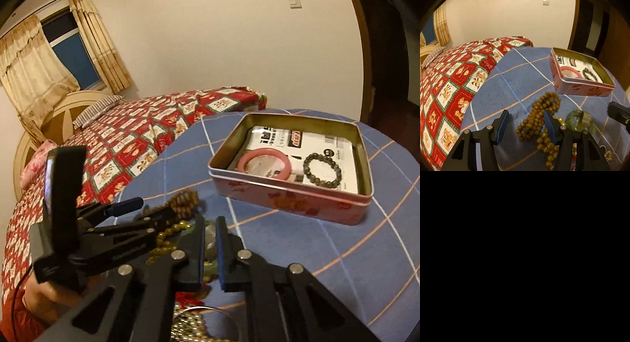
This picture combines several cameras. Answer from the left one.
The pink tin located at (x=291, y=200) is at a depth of 16.5 cm.
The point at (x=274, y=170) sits 23.4 cm from the camera.
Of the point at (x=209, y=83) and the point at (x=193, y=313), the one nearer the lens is the point at (x=193, y=313).
